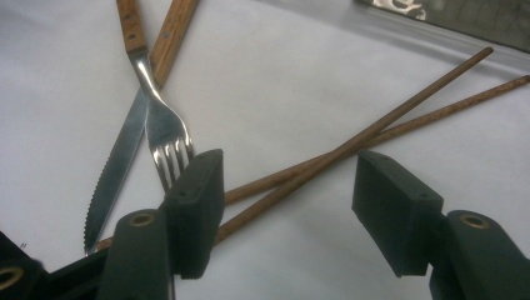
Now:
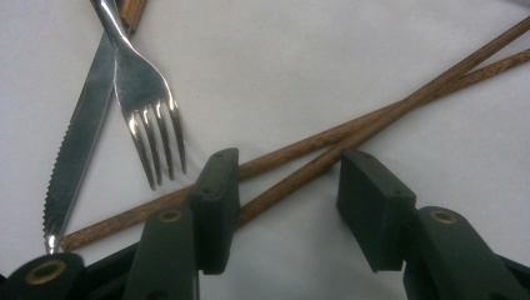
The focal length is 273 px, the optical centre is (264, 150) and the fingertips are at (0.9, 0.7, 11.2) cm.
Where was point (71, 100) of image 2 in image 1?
[112, 138]
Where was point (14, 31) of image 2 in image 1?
[73, 88]
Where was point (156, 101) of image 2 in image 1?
[176, 139]
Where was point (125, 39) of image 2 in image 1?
[155, 93]
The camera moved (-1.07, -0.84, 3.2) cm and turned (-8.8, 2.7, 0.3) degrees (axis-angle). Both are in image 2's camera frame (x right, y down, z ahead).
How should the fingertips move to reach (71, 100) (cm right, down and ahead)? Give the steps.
Match in image 1: (112, 138)
Lens distortion: small
Corrected for the turn = (112, 138) rotated by (8.8, -2.7, -0.3) degrees = (91, 95)
Disparity in x = 91 - 71 = 20 px
Pixels from centre = 91 - 264 = -173 px
Depth = (focal length * move right - pixels from centre * move ahead) / disparity = (273 * (-1.07) - (-173) * 3.2) / 20 = (-292.11 - (-553.6)) / 20 = 261.49 / 20 = 13.1 cm
Right of the camera = (x - centre x) * depth / focal length = (71 - 264) * 13.1 / 273 = -9.3 cm
Down from the camera = (y - centre y) * depth / focal length = (100 - 150) * 13.1 / 273 = -2.4 cm
From the fingertips = (right, down, depth) - fingertips = (-9.3, -2.4, 13.1) - (0.9, 0.7, 11.2) = (-10.2, -3.1, 1.9) cm
Would closing now pinch that exact spot? no
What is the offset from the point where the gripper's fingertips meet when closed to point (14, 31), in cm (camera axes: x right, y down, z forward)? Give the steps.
Match in image 1: (73, 88)
Lens distortion: small
Corrected for the turn = (73, 88) rotated by (8.8, -2.7, -0.3) degrees = (42, 40)
Disparity in x = 42 - 14 = 28 px
Pixels from centre = 42 - 264 = -222 px
Depth = (focal length * move right - pixels from centre * move ahead) / disparity = (273 * (-1.07) - (-222) * 3.2) / 28 = (-292.11 - (-710.4)) / 28 = 418.29 / 28 = 14.9 cm
Right of the camera ~ -13.8 cm
Down from the camera ~ -6.5 cm
From the fingertips = (right, down, depth) - fingertips = (-13.8, -6.5, 14.9) - (0.9, 0.7, 11.2) = (-14.7, -7.2, 3.7) cm
Would closing now pinch that exact spot? no
